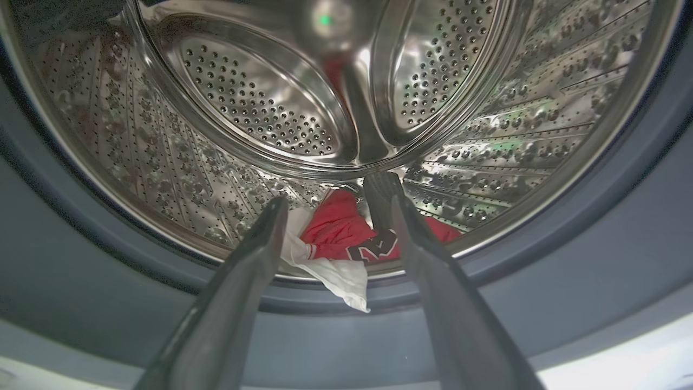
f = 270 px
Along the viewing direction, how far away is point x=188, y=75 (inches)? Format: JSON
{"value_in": 13.6}
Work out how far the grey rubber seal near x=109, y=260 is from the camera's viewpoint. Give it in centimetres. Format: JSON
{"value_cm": 14.2}
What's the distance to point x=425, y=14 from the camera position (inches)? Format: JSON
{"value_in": 14.8}
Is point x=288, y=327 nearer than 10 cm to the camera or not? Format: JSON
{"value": false}
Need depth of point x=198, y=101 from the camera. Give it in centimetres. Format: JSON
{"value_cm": 36.1}
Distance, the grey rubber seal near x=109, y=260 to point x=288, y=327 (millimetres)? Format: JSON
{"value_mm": 121}
